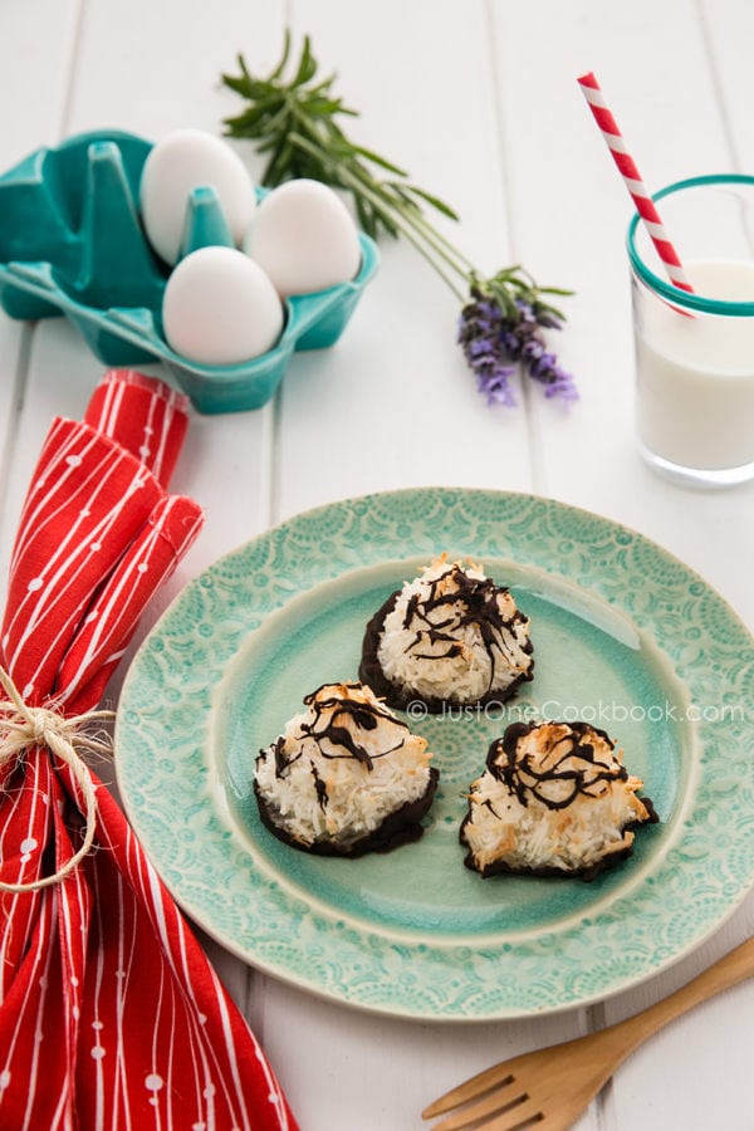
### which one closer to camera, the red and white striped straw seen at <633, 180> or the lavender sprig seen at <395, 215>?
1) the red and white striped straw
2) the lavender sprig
1) the red and white striped straw

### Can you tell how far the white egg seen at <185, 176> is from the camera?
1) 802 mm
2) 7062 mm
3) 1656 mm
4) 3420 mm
1) 802 mm

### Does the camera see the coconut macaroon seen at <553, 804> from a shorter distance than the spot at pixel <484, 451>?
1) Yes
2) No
1) Yes

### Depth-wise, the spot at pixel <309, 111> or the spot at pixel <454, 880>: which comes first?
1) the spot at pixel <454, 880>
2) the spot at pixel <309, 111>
1) the spot at pixel <454, 880>

